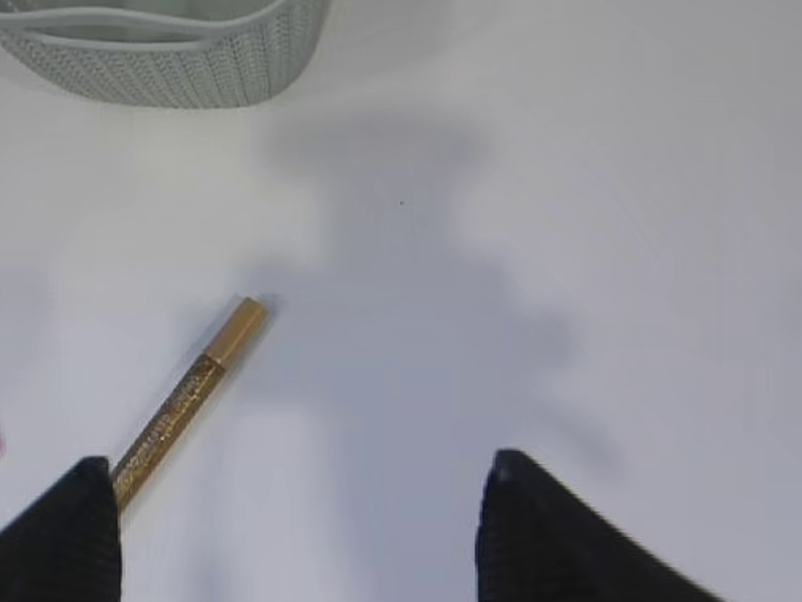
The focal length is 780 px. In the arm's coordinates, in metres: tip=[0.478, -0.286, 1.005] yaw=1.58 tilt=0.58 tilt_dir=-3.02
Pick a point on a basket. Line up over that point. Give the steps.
Basket: at (137, 32)
Where the gripper would land: (322, 445)
Error right in the image ≈ -0.068 m
Error up in the image ≈ 0.156 m
Image right, in the arm's axes = (cos(yaw), sin(yaw)) = (cos(1.58), sin(1.58)) = (-0.009, 1.000)
Image up, in the arm's axes = (-sin(yaw), cos(yaw)) = (-1.000, -0.009)
Move = error right × image right + error up × image up = -0.068 × (-0.009, 1.000) + 0.156 × (-1.000, -0.009) = (-0.155, -0.069) m
New position = tip + move = (0.478, -0.286) + (-0.155, -0.069) = (0.323, -0.355) m
Distance to move = √((-0.155)² + (-0.069)²) = 0.170 m
Already lined up (within 0.02 m)? 0.170 ≥ 0.02, so no
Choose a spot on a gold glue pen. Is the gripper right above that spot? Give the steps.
Gold glue pen: at (237, 334)
Where the gripper would land: (322, 445)
Error right in the image ≈ -0.038 m
Error up in the image ≈ 0.048 m
Image right, in the arm's axes = (cos(yaw), sin(yaw)) = (cos(1.58), sin(1.58)) = (-0.009, 1.000)
Image up, in the arm's axes = (-sin(yaw), cos(yaw)) = (-1.000, -0.009)
Move = error right × image right + error up × image up = -0.038 × (-0.009, 1.000) + 0.048 × (-1.000, -0.009) = (-0.048, -0.038) m
New position = tip + move = (0.478, -0.286) + (-0.048, -0.038) = (0.430, -0.324) m
Distance to move = √((-0.048)² + (-0.038)²) = 0.061 m
Lined up (within 0.02 m)? 0.061 ≥ 0.02, so no
